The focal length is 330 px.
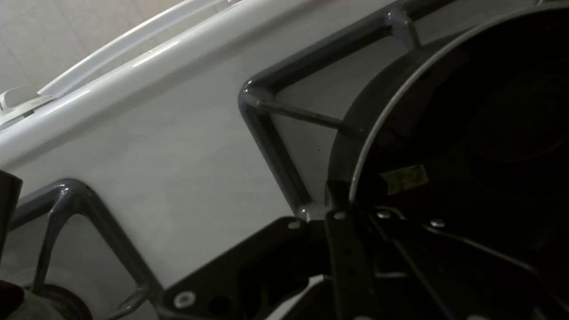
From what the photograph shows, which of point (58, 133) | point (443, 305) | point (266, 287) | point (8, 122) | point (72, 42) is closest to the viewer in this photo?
point (443, 305)

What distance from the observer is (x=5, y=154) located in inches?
9.93

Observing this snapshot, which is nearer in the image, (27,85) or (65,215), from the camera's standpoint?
(65,215)

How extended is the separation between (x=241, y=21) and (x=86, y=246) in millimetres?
241

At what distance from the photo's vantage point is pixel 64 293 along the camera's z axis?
31.3cm

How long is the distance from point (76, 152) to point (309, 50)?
0.656 feet

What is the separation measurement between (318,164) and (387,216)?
149 mm

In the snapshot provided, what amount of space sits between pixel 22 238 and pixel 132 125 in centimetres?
15.0

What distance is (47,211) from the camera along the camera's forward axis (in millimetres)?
272

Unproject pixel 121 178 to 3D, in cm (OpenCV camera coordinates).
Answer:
(-13.6, 1.3, 26.9)

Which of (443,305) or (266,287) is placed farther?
(266,287)

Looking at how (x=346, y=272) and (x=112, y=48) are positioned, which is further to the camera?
(x=112, y=48)

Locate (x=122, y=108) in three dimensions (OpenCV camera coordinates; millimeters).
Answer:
(-126, -41, 250)

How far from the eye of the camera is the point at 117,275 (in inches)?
11.93

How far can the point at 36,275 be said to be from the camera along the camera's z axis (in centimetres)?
25.8

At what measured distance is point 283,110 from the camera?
0.763 ft

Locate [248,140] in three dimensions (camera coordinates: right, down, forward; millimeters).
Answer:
(-31, -18, 263)

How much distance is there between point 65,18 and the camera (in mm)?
1085

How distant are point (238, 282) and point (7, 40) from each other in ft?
4.753

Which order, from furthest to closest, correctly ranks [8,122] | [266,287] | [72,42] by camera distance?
1. [72,42]
2. [8,122]
3. [266,287]

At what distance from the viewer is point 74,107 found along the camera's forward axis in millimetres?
246

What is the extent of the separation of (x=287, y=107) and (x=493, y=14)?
0.553ft

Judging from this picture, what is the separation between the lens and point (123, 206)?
0.276 m
